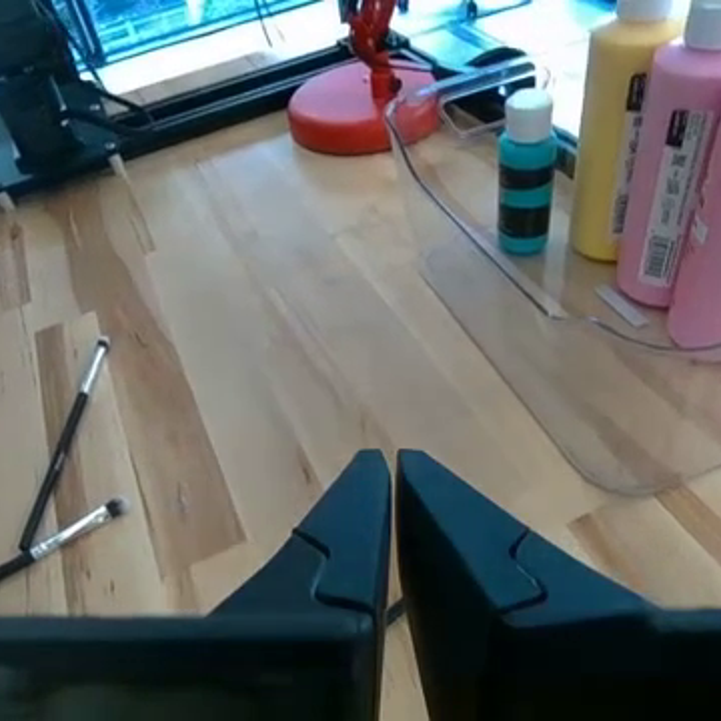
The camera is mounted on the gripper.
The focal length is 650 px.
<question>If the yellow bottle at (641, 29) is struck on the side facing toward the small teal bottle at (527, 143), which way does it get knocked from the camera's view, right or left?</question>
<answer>right</answer>
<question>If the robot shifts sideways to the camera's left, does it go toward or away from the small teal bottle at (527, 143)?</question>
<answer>away from</answer>
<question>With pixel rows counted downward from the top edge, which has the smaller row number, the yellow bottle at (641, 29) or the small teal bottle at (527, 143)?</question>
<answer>the yellow bottle</answer>
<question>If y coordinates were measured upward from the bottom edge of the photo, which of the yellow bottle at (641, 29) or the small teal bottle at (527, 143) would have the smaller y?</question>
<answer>the small teal bottle</answer>
